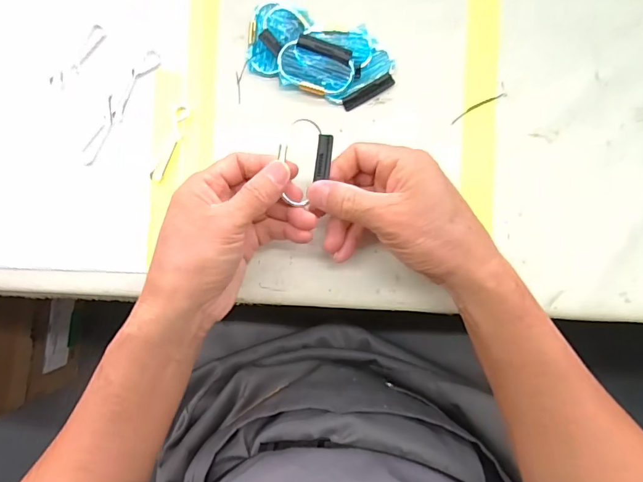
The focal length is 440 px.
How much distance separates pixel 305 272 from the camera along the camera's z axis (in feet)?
1.113

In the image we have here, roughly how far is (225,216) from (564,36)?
0.288 meters

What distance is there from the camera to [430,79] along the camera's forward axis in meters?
0.343

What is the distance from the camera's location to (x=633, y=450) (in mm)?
257

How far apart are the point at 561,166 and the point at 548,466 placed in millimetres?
206

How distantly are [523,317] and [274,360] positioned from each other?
0.777ft

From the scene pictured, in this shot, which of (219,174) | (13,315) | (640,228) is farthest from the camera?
(13,315)

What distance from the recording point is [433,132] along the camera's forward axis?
0.342 metres

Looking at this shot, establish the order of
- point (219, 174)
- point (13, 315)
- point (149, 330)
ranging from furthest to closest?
1. point (13, 315)
2. point (219, 174)
3. point (149, 330)

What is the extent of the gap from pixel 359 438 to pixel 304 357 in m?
0.102

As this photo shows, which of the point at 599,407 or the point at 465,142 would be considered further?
the point at 465,142

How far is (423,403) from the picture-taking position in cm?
37.6

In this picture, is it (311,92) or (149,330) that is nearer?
(149,330)

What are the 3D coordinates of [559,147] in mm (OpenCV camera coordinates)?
(175, -69, 340)

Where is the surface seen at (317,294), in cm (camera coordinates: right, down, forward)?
(-0.4, 4.1, 33.8)

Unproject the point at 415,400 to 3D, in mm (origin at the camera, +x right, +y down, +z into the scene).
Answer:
(77, 134, 375)

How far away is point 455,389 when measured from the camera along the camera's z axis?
0.390 meters

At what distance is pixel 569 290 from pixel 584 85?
0.152 meters

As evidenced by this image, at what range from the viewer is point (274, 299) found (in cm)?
34.1

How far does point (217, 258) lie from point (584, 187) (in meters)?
0.272

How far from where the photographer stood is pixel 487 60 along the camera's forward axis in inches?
13.48

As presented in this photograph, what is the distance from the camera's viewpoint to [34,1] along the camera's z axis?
34.9 centimetres

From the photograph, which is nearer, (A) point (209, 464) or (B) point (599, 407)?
(B) point (599, 407)
